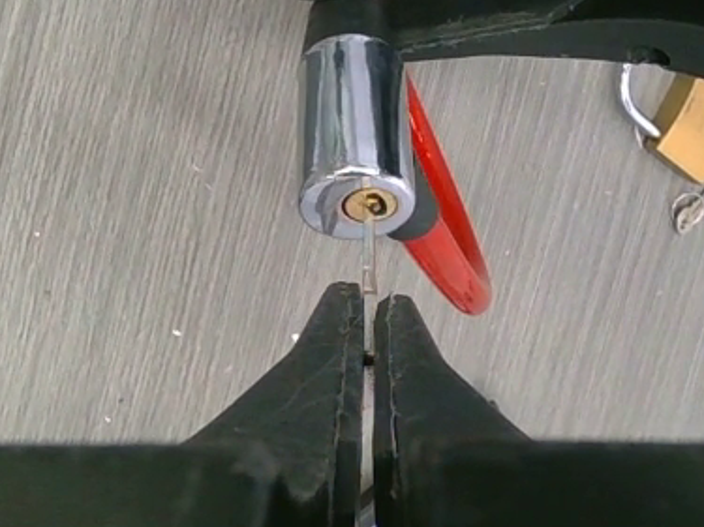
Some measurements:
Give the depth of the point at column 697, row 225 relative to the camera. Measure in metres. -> about 0.525 metres
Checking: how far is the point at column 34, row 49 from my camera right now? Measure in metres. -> about 0.327 metres
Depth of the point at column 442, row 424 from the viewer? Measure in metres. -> about 0.086 metres
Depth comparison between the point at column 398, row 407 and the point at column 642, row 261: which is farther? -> the point at column 642, row 261
